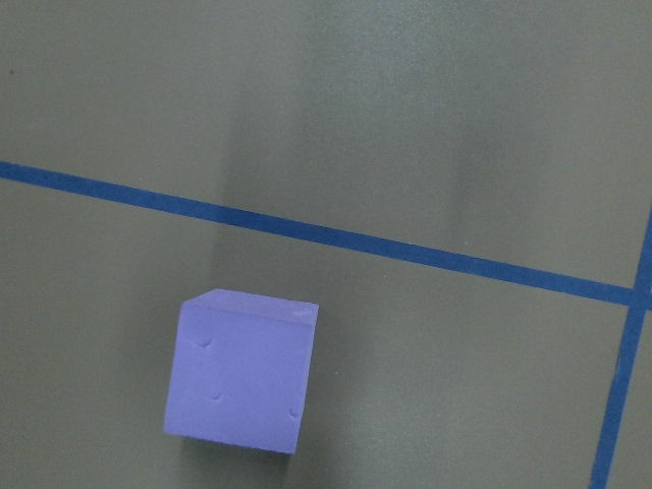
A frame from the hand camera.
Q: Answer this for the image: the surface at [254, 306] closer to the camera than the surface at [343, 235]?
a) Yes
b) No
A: a
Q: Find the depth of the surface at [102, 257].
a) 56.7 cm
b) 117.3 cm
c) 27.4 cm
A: c
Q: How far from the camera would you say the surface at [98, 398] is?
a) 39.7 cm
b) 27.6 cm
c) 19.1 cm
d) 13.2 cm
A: b
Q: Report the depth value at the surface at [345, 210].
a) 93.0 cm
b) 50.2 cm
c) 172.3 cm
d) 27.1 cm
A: d
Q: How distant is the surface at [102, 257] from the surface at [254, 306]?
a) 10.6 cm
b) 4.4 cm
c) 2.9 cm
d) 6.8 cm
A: a
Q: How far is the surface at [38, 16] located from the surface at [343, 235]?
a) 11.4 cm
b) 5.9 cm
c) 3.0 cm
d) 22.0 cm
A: d
